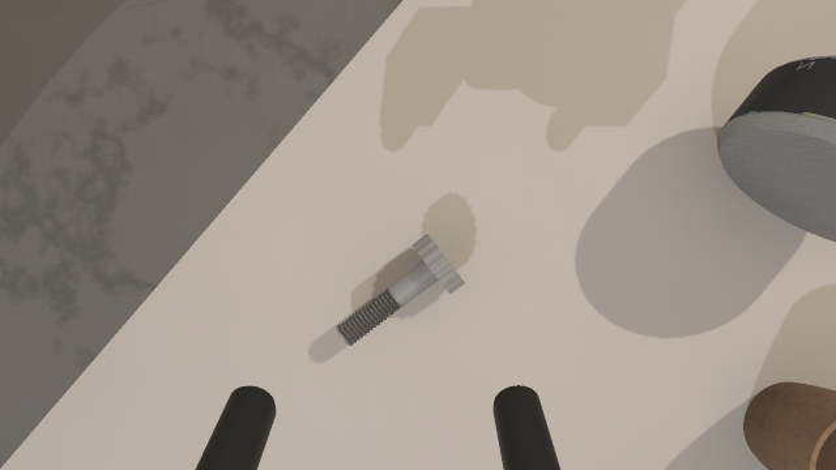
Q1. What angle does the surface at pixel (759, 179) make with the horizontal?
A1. 90°

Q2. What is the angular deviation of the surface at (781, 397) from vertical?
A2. 7°

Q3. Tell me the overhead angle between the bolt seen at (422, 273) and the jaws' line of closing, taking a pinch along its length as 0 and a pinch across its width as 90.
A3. 37°

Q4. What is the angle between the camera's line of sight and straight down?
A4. 1°

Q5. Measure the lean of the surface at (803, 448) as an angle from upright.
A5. 1°

